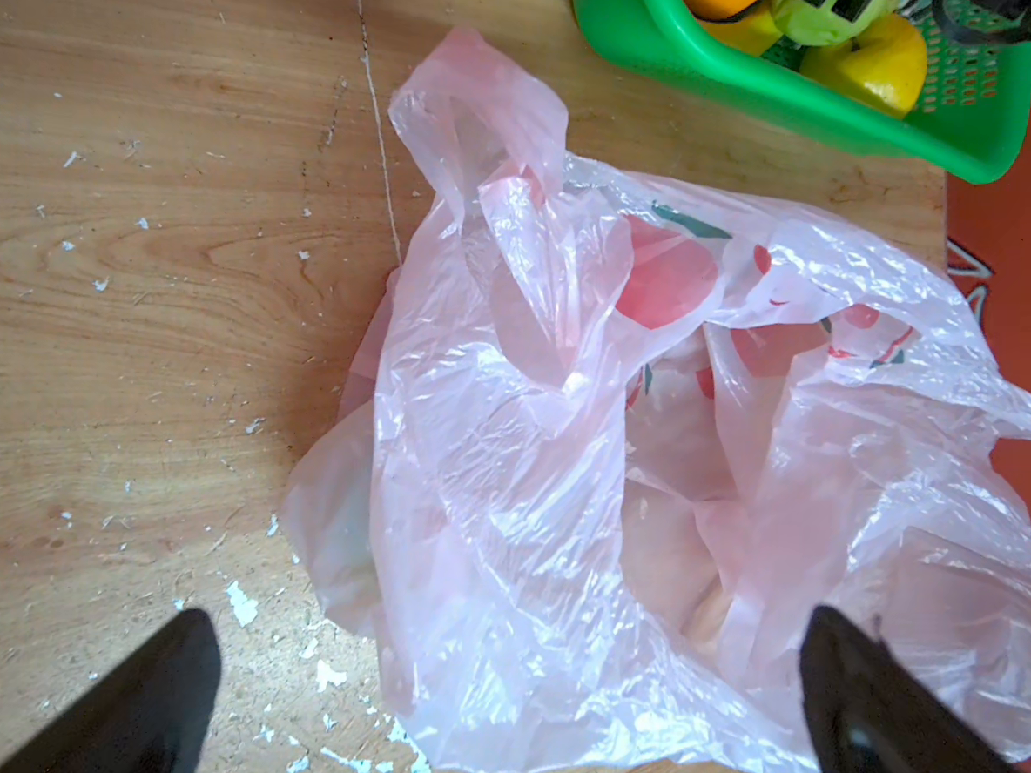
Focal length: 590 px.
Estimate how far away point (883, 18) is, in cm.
38.6
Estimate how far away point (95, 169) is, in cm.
23.4
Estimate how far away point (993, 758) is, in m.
0.063
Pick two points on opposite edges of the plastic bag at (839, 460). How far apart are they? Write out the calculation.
Physical span: about 21.9 cm
Edges: (686, 762), (935, 271)
Apparent span = sqrt((935 - 686)^2 + (762 - 271)^2) = 551 px
